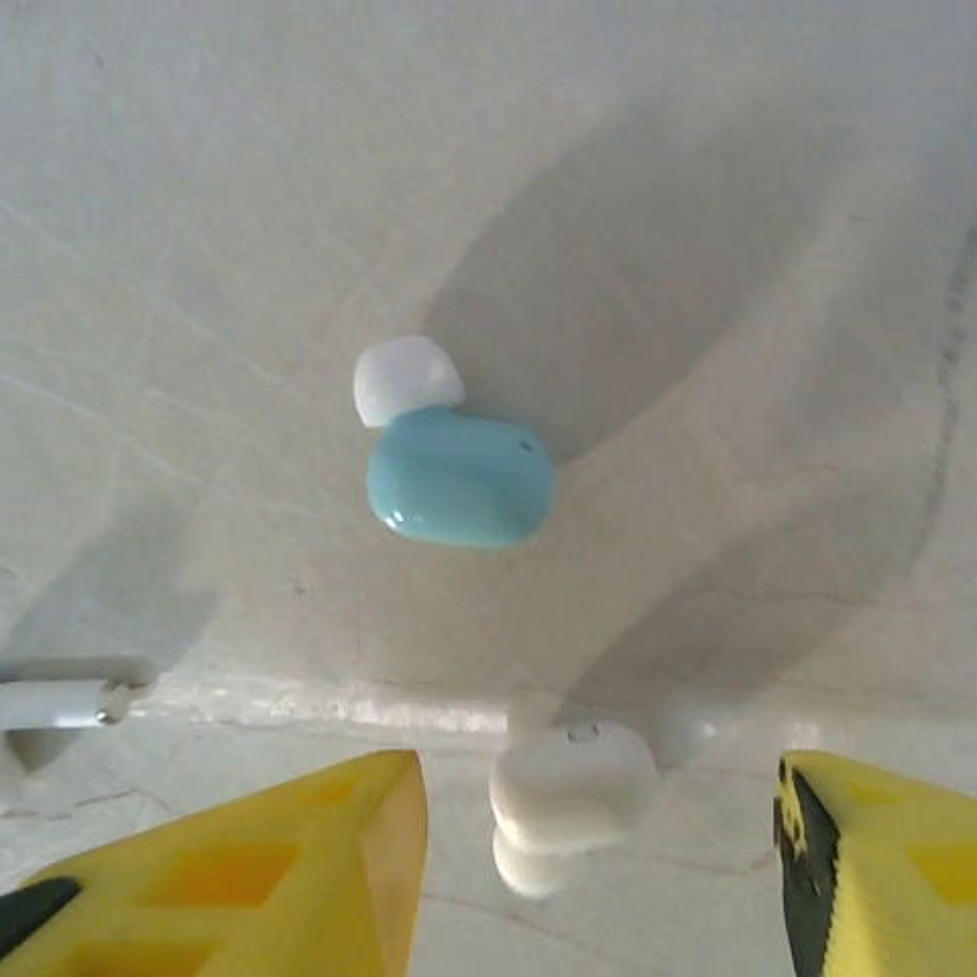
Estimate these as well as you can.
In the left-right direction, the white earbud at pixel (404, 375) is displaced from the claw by 2cm left.
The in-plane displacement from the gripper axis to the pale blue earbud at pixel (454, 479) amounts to 2cm left and 3cm up.
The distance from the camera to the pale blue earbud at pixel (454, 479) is 9cm.
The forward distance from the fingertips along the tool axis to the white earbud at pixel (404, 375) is 2cm.
